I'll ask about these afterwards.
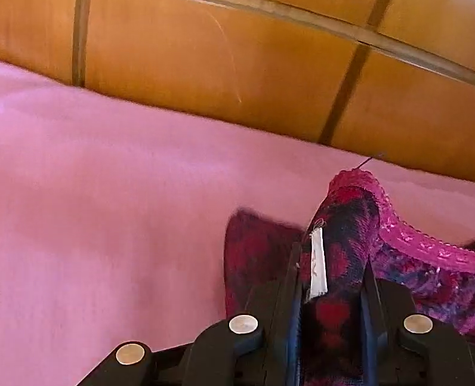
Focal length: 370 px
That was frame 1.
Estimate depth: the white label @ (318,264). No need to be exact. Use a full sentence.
The distance from the camera to the white label @ (318,264) is 0.11 m.
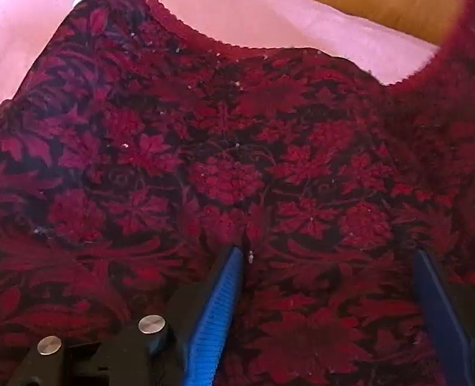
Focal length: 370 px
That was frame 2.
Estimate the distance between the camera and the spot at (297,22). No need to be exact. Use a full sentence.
From where the picture was taken, the spot at (297,22) is about 0.33 m away.
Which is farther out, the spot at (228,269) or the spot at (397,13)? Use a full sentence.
For the spot at (228,269) versus the spot at (397,13), the deeper object is the spot at (397,13).
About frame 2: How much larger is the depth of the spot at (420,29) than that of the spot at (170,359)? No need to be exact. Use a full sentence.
Depth-wise, the spot at (420,29) exceeds the spot at (170,359) by 0.41 m.
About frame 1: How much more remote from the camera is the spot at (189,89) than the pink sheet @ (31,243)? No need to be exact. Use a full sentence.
Taking the pink sheet @ (31,243) as the reference, the spot at (189,89) is farther away by 0.23 m.
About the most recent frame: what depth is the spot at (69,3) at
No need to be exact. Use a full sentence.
The spot at (69,3) is at a depth of 0.25 m.
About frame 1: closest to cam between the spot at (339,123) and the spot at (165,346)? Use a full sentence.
Looking at the spot at (339,123) and the spot at (165,346), the camera sits closer to the spot at (165,346).
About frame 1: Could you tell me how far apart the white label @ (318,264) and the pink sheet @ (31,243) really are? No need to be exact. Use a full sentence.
The distance separating the white label @ (318,264) and the pink sheet @ (31,243) is roughly 0.25 m.
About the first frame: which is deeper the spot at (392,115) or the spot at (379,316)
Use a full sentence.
Depth comparison of the spot at (392,115) and the spot at (379,316): the farther is the spot at (392,115).
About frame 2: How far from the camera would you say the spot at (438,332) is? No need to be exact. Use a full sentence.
The distance from the camera to the spot at (438,332) is 0.08 m.
